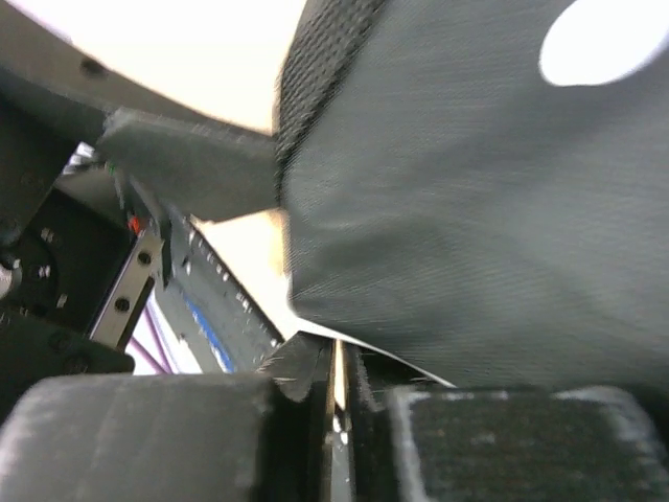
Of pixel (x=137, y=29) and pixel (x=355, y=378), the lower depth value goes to pixel (x=355, y=378).
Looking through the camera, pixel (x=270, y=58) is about sixteen centimetres away.
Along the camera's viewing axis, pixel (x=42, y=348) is twelve centimetres out.
